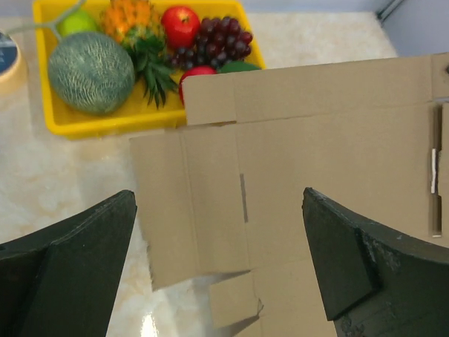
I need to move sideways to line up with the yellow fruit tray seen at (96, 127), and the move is 17.2 cm left.
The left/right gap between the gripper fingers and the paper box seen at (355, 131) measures 16.6 cm right.
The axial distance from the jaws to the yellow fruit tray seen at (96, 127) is 21.7 cm.
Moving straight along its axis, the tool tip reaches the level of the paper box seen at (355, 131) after 16.9 cm.
